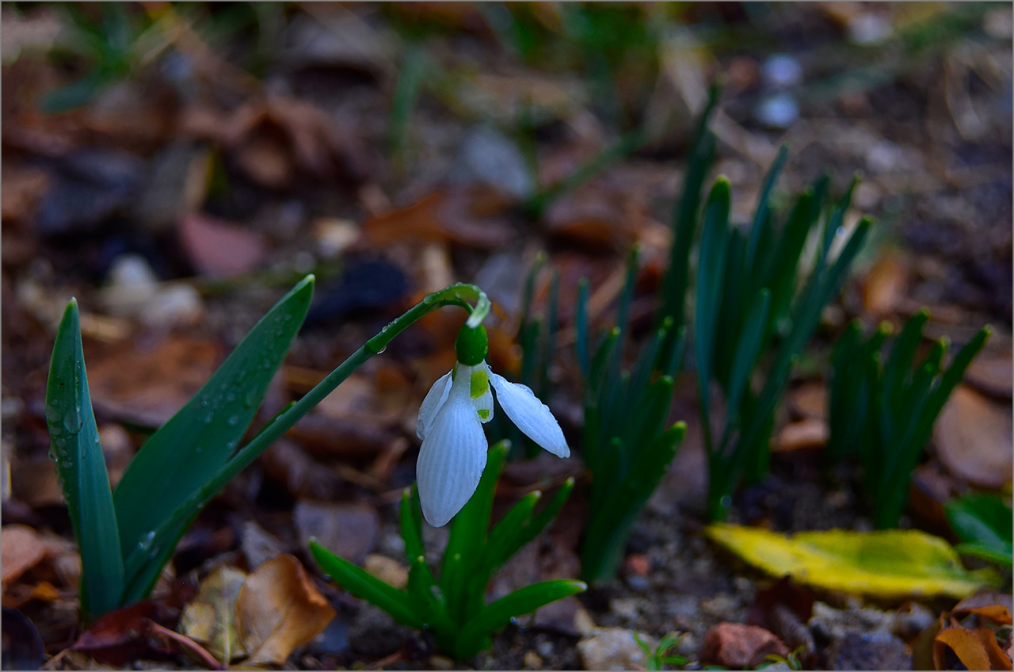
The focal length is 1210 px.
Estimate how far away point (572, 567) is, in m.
0.262
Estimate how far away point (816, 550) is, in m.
0.261
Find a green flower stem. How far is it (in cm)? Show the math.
Position in the image: (317, 396)
Endpoints: (125, 563), (474, 286)
Size in pixels = sqrt((474 - 125)^2 + (563 - 286)^2) = 446 px
Real size ≈ 7.3 cm
Depth = focal length * real size / size in pixels = 1210 * 7.3 / 446 = 19.8 cm
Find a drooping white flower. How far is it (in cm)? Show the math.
Position in the image: (466, 433)
Endpoints: (424, 517), (501, 376)
Size in pixels = sqrt((501 - 424)^2 + (517 - 376)^2) = 161 px
Real size ≈ 2.4 cm
Depth = focal length * real size / size in pixels = 1210 * 2.4 / 161 = 18.0 cm
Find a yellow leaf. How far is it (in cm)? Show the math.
Position in the image: (858, 562)
Endpoints: (708, 535), (994, 578)
Size in pixels = sqrt((994 - 708)^2 + (578 - 535)^2) = 289 px
Real size ≈ 6.1 cm
Depth = focal length * real size / size in pixels = 1210 * 6.1 / 289 = 25.5 cm
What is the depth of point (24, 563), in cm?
24.2
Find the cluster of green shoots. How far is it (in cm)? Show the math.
Position in the image: (460, 567)
Endpoints: (361, 598), (572, 488)
Size in pixels = sqrt((572 - 361)^2 + (598 - 488)^2) = 238 px
Real size ≈ 4.5 cm
Depth = focal length * real size / size in pixels = 1210 * 4.5 / 238 = 22.9 cm
